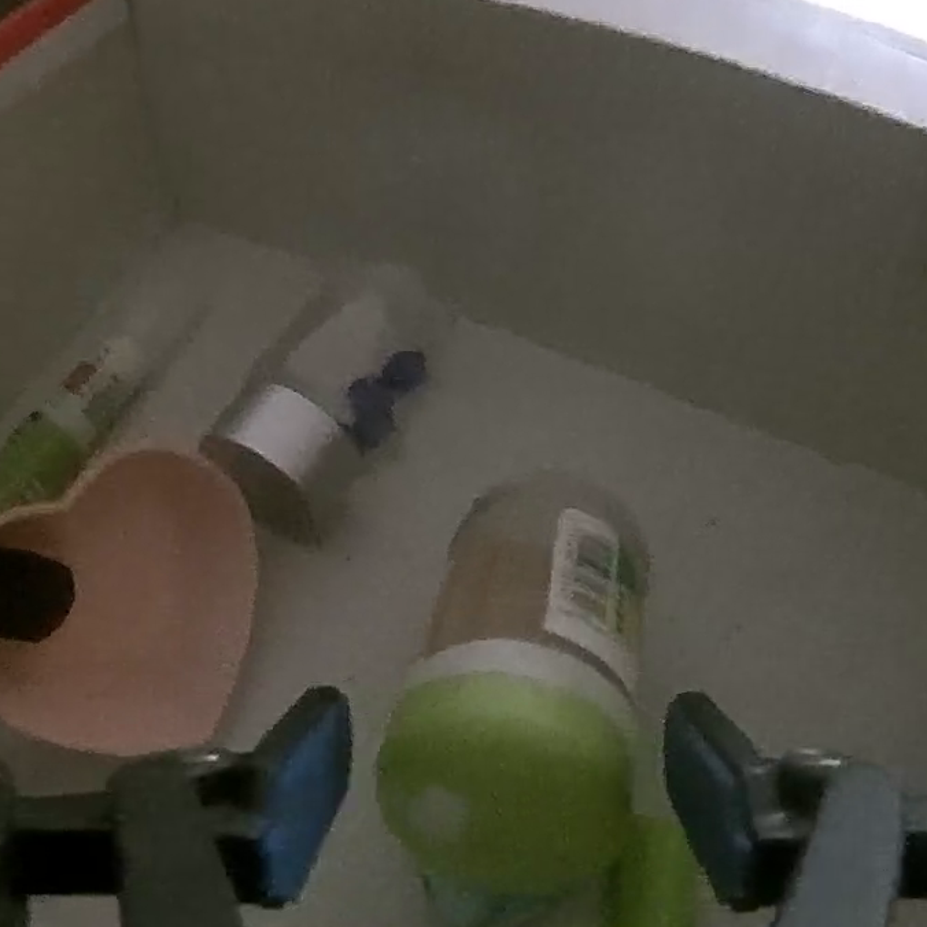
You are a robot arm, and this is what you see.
Q1. would the small bottle at (514, 730) be more than 2 cm across
Answer yes or no.
A1. yes

Q2. Compute the depth of the small bottle at (514, 730) in camera coordinates. Reply in plain English.
A2. Approximately 16.3 cm.

Q3. The length of the small bottle at (514, 730) is what? Reply in plain English.
A3. I make the small bottle at (514, 730) about 9.4 cm.

